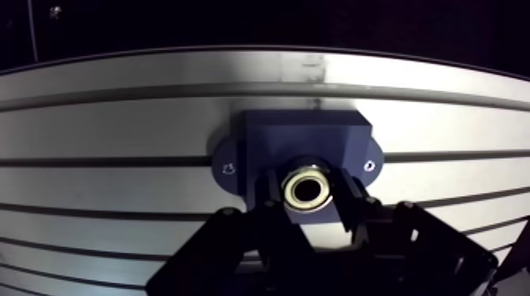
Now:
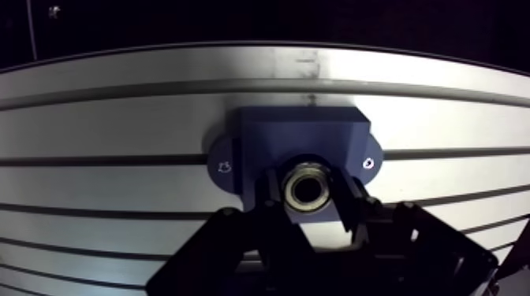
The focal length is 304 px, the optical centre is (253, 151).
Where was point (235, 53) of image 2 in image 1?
[242, 58]
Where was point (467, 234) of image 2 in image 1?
[468, 236]
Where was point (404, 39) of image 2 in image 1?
[407, 44]
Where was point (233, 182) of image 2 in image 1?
[237, 183]
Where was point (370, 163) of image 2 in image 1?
[371, 165]
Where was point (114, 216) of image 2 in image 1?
[117, 217]
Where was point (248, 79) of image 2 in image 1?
[254, 83]
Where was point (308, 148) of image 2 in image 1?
[312, 151]
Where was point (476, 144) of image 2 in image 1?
[476, 147]
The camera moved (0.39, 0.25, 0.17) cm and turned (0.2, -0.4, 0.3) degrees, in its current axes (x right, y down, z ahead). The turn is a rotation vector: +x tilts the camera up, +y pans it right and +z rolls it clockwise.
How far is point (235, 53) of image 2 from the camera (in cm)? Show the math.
In image 1: (242, 58)
Lens distortion: small
Corrected for the turn = (242, 58) rotated by (-0.2, 0.4, -0.3) degrees = (244, 59)
Parallax in x = 244 - 235 = 9 px, too small to triangulate
Estimated depth ≈ 16.8 cm
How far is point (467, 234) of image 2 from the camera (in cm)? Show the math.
In image 1: (468, 236)
Lens distortion: too large to triangulate
Estimated depth ≈ 26.5 cm
